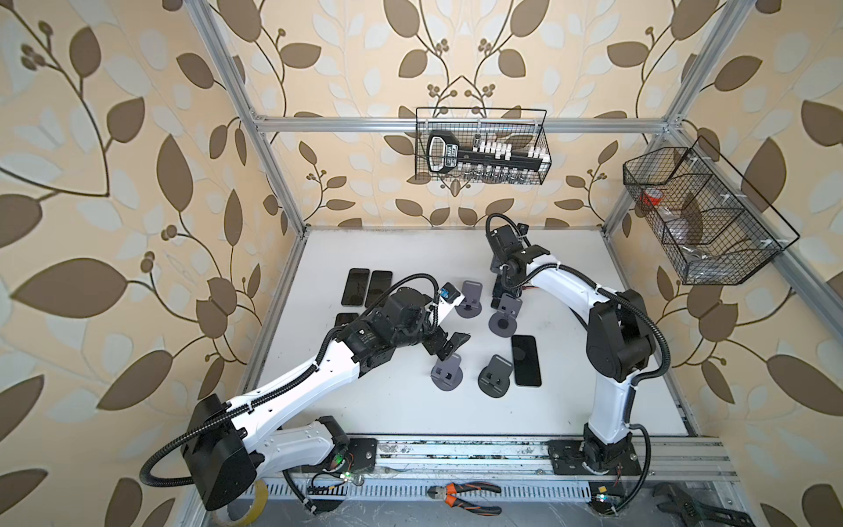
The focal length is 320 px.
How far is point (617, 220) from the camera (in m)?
1.200
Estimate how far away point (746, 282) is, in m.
0.680
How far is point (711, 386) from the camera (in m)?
0.808
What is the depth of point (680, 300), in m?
0.916
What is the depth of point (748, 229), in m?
0.672
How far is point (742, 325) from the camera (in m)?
0.726
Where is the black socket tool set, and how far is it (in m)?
(445, 154), 0.862 m
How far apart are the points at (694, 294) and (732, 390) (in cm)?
24.8
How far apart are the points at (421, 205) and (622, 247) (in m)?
0.767
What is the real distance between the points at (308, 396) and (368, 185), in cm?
79.3
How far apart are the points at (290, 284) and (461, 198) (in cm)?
66.3
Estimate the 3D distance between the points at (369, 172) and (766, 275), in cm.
105.0
